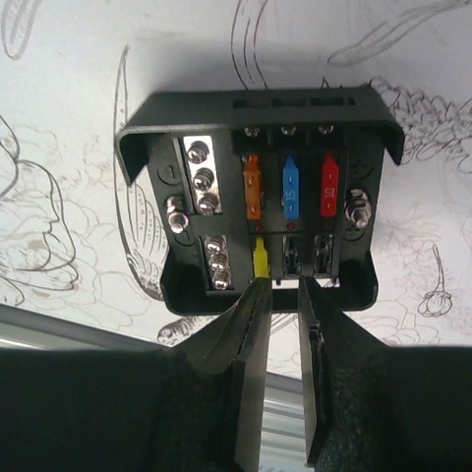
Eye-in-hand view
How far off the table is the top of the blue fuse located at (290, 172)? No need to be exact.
33 millimetres

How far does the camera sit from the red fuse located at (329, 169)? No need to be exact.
125 millimetres

